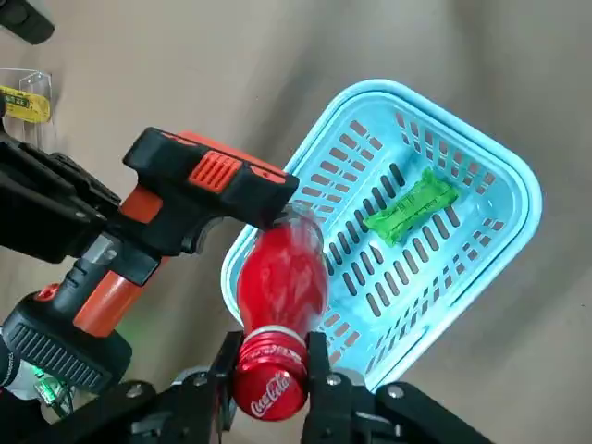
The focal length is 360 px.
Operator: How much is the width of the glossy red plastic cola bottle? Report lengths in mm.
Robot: ~38 mm
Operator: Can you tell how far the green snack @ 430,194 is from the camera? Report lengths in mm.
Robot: ~469 mm
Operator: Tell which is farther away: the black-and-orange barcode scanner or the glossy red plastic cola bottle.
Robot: The black-and-orange barcode scanner
